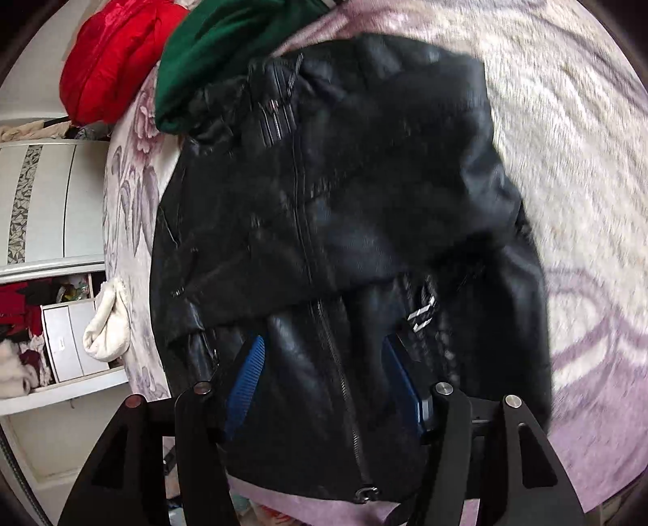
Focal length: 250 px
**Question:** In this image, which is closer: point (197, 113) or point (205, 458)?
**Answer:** point (205, 458)

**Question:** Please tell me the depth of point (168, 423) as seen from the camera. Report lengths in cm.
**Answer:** 5.7

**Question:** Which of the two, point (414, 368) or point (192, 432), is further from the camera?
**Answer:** point (414, 368)

